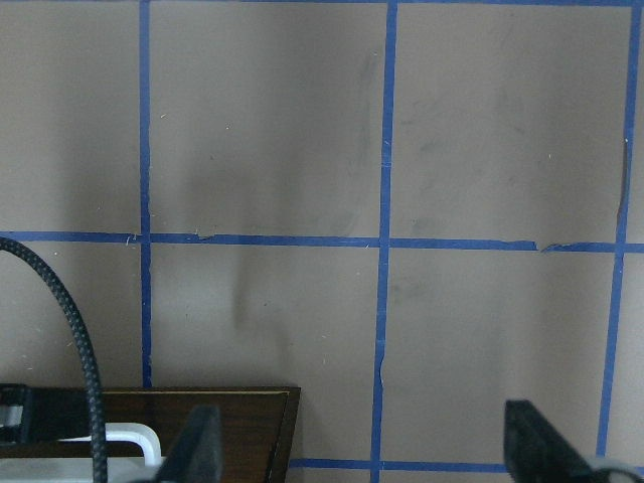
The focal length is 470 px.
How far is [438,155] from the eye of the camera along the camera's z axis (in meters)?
0.460

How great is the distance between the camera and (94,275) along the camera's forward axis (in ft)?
1.571

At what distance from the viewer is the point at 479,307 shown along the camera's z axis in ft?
1.558

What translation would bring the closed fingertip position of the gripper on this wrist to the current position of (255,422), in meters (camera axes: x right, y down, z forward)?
(-0.074, 0.103, 0.260)

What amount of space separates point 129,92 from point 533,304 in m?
0.456

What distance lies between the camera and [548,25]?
1.460ft

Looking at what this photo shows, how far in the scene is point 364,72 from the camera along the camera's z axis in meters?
0.453

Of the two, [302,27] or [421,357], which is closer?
[302,27]

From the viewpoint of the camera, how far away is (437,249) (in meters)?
0.470

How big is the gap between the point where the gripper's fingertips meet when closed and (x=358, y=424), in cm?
35.6

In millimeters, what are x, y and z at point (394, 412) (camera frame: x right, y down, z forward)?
(75, 176, 488)

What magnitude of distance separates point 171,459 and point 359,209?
0.371 m

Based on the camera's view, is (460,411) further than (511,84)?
Yes

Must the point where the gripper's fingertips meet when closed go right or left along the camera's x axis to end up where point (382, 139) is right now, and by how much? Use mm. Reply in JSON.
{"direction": "right", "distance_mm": 46}

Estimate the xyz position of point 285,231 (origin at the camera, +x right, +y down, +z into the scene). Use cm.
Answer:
(-3.8, -1.1, 47.1)

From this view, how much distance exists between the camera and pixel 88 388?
0.894 ft

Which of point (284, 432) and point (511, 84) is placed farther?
point (511, 84)

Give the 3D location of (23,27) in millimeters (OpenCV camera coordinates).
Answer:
(-294, -212, 455)

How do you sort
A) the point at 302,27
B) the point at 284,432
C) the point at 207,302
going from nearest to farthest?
the point at 284,432, the point at 302,27, the point at 207,302

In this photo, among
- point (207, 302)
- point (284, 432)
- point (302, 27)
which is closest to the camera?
point (284, 432)

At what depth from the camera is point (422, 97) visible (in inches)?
17.88

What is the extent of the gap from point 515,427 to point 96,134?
1.516ft

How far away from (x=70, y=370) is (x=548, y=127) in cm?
54.6

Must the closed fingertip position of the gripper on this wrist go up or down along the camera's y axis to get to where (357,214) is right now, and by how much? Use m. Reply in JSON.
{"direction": "up", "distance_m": 0.086}

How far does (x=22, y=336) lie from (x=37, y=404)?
0.268 meters

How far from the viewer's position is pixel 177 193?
469 millimetres

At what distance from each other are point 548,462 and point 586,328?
41.8 cm
